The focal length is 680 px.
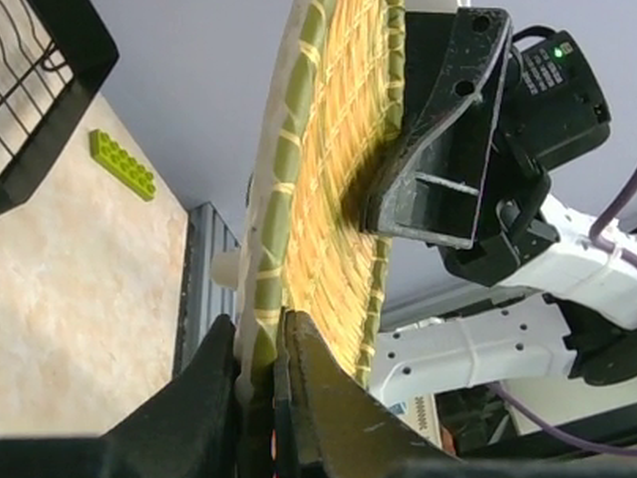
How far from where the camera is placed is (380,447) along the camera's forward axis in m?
0.078

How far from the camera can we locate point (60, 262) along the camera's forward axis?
0.517 metres

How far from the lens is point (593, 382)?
2.000 feet

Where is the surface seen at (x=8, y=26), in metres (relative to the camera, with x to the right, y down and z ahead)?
(-0.249, -0.171, 0.525)

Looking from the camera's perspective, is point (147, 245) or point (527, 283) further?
point (147, 245)

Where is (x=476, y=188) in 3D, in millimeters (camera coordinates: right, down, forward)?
(67, -22, 298)

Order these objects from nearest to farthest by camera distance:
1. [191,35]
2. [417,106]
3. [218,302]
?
[417,106] < [191,35] < [218,302]

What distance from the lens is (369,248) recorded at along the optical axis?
0.808 ft

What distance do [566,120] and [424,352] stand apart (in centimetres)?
29.6

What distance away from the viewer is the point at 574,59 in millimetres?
360

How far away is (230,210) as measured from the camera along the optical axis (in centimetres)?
90.4

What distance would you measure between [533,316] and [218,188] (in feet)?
1.415

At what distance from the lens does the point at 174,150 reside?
0.827 meters

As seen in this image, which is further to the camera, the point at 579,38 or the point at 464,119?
the point at 579,38

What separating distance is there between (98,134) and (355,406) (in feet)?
1.977

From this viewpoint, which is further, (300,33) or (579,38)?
(579,38)

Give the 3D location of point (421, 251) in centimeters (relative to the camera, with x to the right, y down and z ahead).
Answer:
(13.9, 1.7, 95.2)

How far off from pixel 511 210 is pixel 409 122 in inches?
6.85

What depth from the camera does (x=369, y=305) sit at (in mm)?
250

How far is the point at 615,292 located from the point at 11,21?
0.521 metres

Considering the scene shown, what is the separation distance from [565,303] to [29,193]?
1.506 ft

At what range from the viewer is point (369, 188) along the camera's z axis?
23.6 cm

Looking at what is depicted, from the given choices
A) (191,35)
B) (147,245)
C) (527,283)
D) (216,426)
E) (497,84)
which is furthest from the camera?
(191,35)
